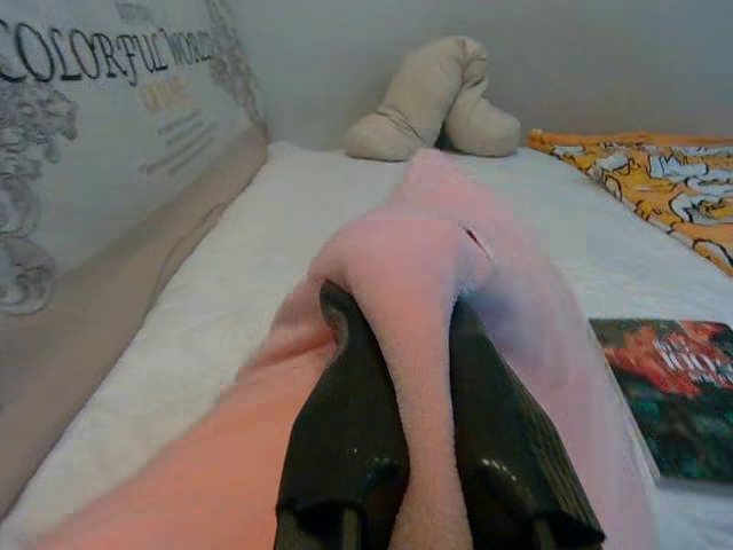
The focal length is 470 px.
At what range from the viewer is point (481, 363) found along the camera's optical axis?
0.068 m

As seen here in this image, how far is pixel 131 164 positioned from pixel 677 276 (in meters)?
0.761

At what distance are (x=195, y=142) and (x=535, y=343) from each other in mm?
854

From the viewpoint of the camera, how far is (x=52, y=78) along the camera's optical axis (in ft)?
1.698

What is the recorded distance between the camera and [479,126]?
1.213 meters

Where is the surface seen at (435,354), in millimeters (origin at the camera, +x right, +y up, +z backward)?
(10, -11, -67)

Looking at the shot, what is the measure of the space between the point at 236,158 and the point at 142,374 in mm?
701

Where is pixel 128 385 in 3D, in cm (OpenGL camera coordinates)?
(-22.4, -10.2, -43.1)

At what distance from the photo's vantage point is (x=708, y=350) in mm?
455

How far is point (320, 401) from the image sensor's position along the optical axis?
0.065m

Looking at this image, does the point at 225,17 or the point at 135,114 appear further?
the point at 225,17

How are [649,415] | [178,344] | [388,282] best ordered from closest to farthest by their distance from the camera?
1. [388,282]
2. [649,415]
3. [178,344]

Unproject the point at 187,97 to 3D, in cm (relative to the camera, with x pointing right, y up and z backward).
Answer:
(-33.7, 33.0, -85.3)

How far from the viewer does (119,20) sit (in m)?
0.676

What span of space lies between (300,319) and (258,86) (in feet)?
4.460

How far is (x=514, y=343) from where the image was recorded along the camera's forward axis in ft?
0.382

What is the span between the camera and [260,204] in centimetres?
89.6

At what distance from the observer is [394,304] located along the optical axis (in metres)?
0.074

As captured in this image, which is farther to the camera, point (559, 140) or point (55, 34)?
point (559, 140)

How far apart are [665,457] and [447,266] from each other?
1.218 ft

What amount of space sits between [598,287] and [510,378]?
1.968ft

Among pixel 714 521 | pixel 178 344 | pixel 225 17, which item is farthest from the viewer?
pixel 225 17

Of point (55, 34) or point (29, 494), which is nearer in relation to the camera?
point (29, 494)
